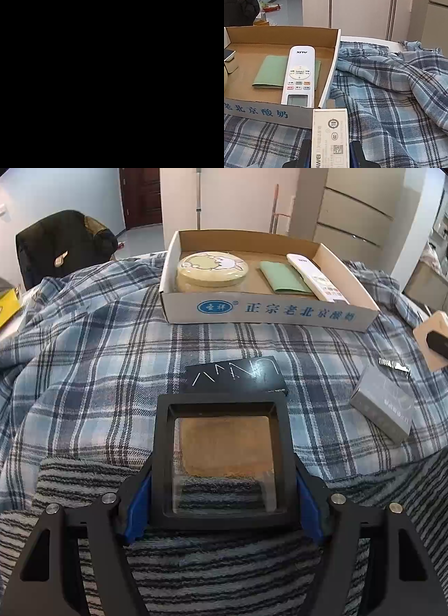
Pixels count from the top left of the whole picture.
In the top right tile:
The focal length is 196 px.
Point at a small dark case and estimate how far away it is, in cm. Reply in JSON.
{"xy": [227, 56], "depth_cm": 28.6}
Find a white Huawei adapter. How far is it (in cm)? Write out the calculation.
Location: (331, 147)
Endpoints: (311, 150), (348, 150)
Apparent span = 348 - 311 = 37 px
True span: about 2.0 cm
Distance = focal length * true span / apparent span = 196 * 2.0 / 37 = 10.6 cm
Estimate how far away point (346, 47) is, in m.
0.38
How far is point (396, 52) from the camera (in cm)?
34.6
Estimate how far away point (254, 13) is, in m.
1.32
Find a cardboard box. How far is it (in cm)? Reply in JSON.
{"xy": [253, 108], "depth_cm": 21.4}
